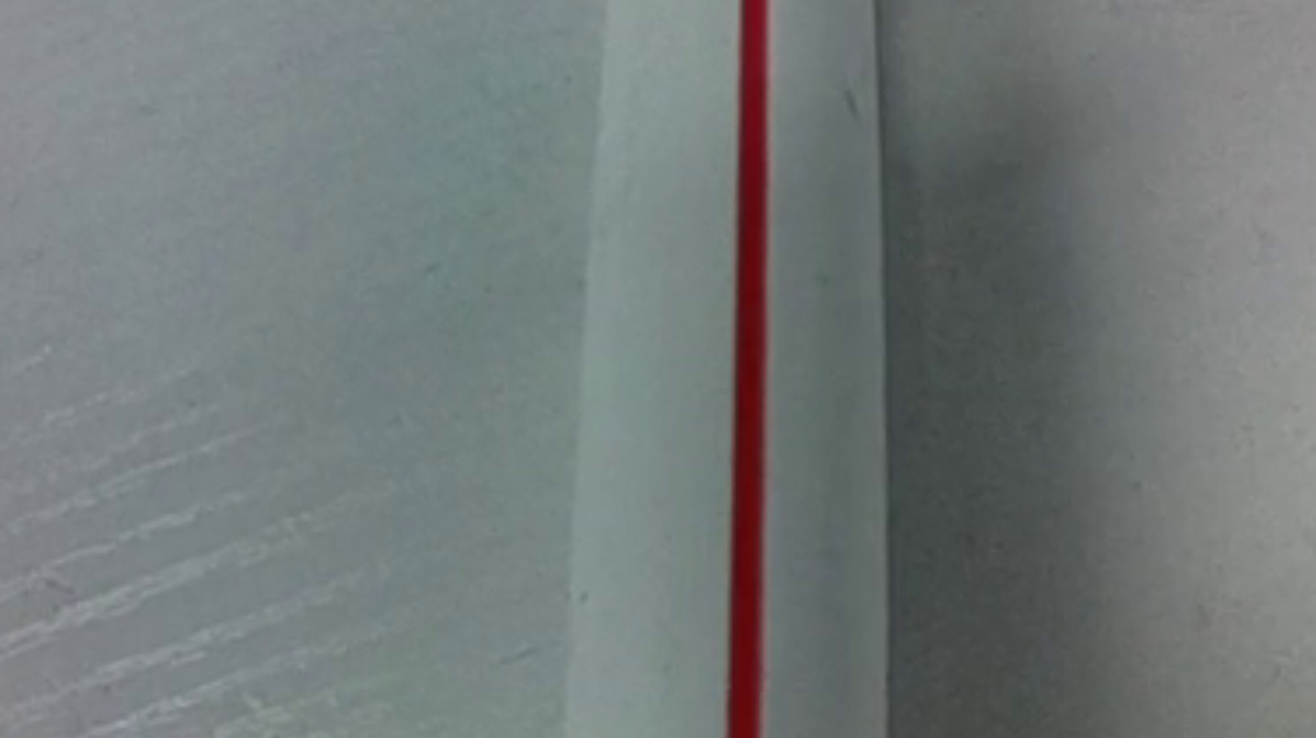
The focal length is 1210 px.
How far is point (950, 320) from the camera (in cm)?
11.7
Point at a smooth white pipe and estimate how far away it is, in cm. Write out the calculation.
Pixel: (649, 620)
Edge pixels: (586, 356), (880, 356)
Apparent size = 880 - 586 = 294 px
Real size ~ 2.7 cm
Depth = focal length * real size / apparent size = 1210 * 2.7 / 294 = 11.1 cm
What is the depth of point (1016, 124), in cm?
12.5
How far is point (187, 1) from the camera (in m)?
0.120
